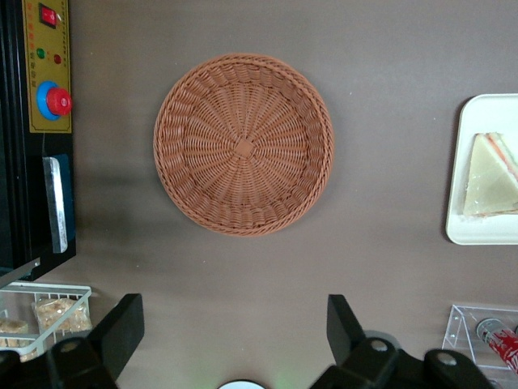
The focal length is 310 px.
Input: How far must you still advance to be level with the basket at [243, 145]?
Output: 401 millimeters.
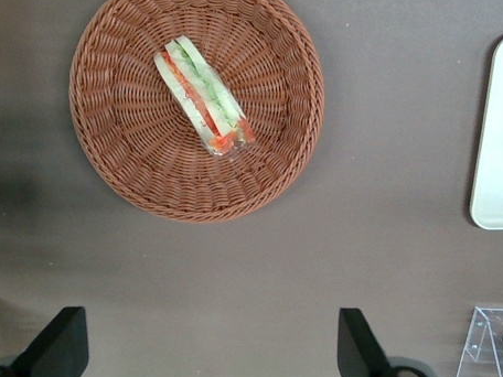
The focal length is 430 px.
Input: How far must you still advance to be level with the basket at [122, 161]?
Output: 382 millimeters.
